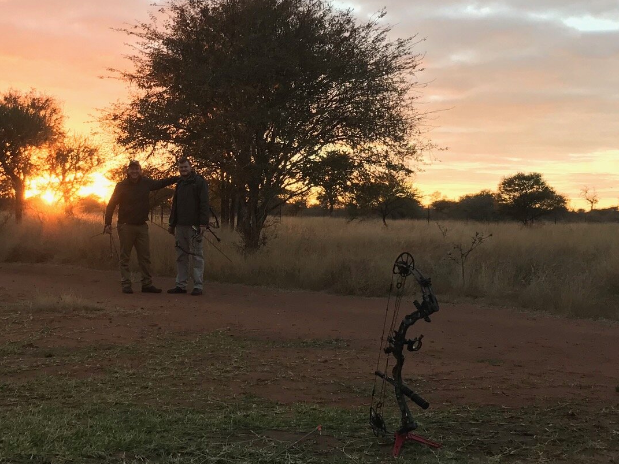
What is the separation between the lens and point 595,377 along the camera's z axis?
7.40 m

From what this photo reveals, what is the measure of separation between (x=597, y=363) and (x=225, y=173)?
1055 centimetres

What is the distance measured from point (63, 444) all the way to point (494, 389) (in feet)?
12.0

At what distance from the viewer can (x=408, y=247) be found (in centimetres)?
1685

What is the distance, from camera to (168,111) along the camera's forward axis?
55.4ft

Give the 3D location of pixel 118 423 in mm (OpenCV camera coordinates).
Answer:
(-1232, 1225, 5048)

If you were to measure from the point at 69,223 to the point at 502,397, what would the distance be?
18.5 meters

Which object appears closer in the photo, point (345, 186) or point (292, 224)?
point (345, 186)

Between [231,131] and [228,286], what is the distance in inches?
160

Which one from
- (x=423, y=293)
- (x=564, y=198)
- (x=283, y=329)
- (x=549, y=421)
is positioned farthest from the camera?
(x=564, y=198)

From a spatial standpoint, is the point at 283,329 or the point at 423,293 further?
the point at 283,329

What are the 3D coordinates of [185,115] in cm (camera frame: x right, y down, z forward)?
(-273, -256, 1697)

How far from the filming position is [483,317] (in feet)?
36.5

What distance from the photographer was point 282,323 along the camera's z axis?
32.8 ft

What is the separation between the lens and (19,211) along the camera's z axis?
86.1 feet

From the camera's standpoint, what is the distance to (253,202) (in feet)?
56.7

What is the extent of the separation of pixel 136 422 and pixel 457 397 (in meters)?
2.62

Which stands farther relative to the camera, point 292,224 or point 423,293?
point 292,224

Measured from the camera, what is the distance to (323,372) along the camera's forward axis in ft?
23.5

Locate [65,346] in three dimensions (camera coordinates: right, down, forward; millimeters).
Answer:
(-2468, 1156, 7816)

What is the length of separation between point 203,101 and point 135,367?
35.2ft

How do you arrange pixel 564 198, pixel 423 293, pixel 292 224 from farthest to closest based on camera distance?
pixel 564 198
pixel 292 224
pixel 423 293

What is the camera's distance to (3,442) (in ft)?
14.9
